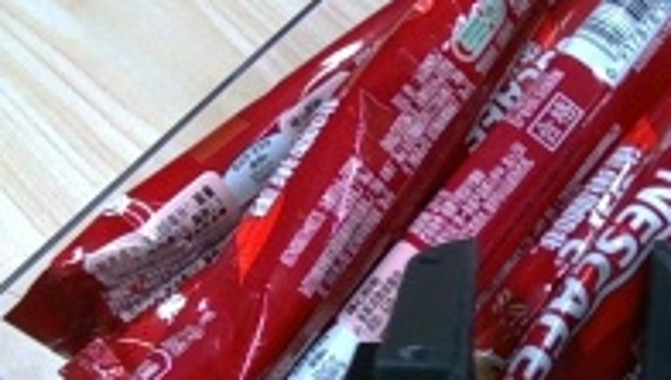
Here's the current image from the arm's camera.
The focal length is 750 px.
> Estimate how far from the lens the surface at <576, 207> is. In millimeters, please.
116 millimeters
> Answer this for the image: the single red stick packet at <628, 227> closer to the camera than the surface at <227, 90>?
Yes
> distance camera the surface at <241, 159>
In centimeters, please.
13.1 centimeters
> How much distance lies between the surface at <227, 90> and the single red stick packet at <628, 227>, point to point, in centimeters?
15.1 centimeters
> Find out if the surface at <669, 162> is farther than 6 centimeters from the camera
Yes
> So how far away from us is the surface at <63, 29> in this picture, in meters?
0.252 meters
